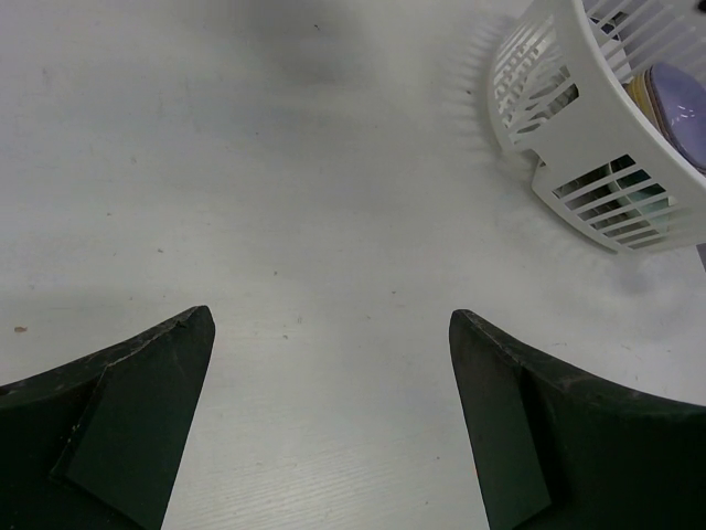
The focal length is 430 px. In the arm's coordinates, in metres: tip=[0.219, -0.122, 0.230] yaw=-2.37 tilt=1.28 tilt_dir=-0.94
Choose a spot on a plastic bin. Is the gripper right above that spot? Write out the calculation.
Plastic bin: pixel (553, 127)
Spot straight below the gripper: (221, 381)
Offset right in the image ≈ 0.298 m
Offset up in the image ≈ 0.266 m
Image right, in the arm's axes = (cos(yaw), sin(yaw)) = (cos(-2.37), sin(-2.37)) = (-0.717, -0.697)
Image up, in the arm's axes = (-sin(yaw), cos(yaw)) = (0.697, -0.717)
Move = offset right * image right + offset up * image up = 0.298 * (-0.717, -0.697) + 0.266 * (0.697, -0.717) = (-0.028, -0.398) m
Goal = tip + move = (0.219, -0.122) + (-0.028, -0.398) = (0.191, -0.520) m
Length of the move = sqrt((-0.028)^2 + (-0.398)^2) = 0.399 m
Lined up (within 0.02 m)? 0.399 >= 0.02, so no
